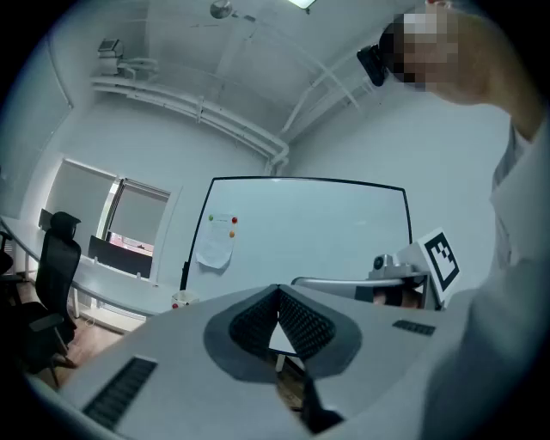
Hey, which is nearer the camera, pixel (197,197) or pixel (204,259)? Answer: Pixel (204,259) is closer.
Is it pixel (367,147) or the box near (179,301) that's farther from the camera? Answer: Pixel (367,147) is more distant.
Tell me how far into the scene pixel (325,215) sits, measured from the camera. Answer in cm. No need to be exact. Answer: I'd say 60 cm.
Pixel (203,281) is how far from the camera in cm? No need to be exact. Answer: Looks like 61 cm.
